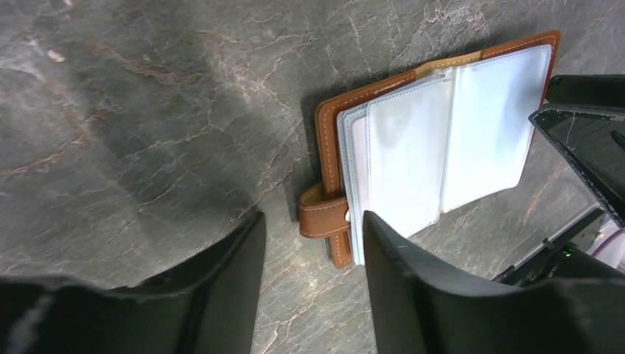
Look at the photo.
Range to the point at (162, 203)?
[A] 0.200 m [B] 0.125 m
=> B
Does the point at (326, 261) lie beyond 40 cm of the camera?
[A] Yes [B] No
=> B
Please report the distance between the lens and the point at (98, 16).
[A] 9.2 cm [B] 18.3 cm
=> A
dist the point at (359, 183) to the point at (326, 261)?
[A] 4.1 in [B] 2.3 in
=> B
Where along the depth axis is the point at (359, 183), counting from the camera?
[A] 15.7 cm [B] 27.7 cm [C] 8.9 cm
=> A
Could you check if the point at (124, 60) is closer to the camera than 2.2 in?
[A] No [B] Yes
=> A
